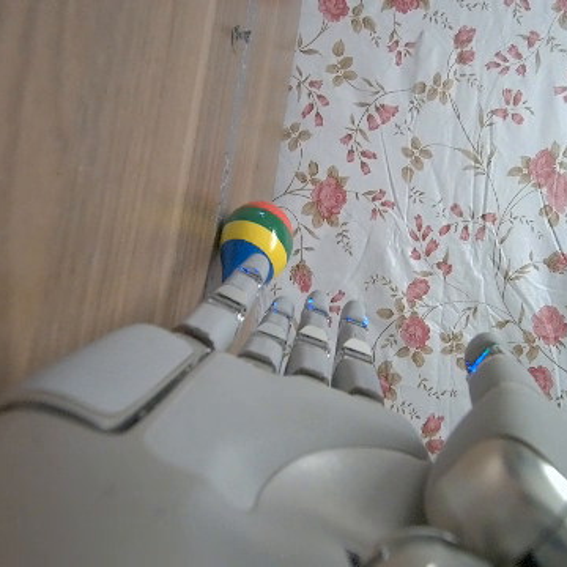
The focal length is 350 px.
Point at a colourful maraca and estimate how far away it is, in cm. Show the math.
Pixel: (255, 227)
Endpoints: (221, 242), (292, 242)
Apparent size = 292 - 221 = 71 px
Real size ≈ 5.5 cm
Distance = focal length × real size / apparent size = 350 × 5.5 / 71 = 27.1 cm
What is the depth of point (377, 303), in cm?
56.2
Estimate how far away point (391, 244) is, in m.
0.565
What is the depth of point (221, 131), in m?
0.247
